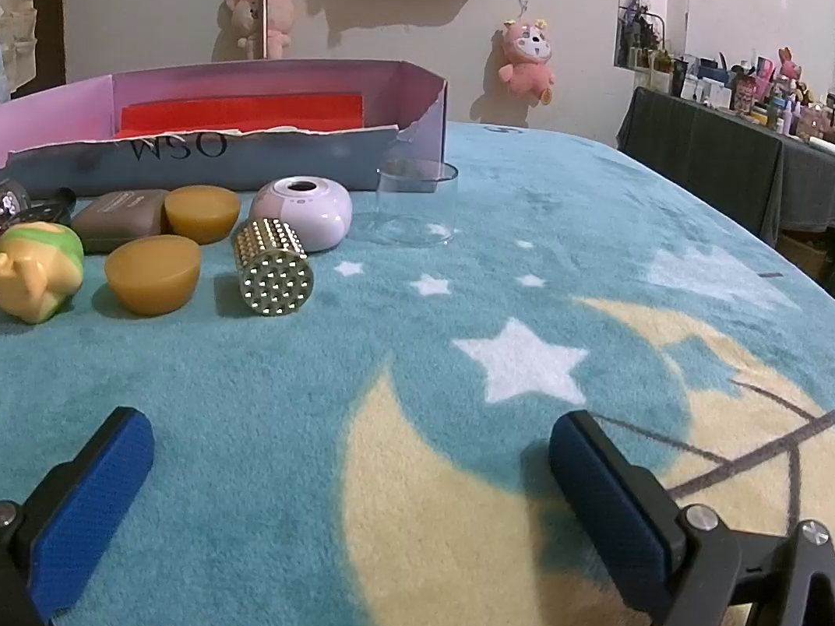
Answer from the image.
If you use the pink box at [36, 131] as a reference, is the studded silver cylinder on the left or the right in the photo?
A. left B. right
B
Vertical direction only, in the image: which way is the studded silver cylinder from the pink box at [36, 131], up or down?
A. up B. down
B
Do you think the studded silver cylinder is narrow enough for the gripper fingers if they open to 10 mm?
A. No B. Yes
A
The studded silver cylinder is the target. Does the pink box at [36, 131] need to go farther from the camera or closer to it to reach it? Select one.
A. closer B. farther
A
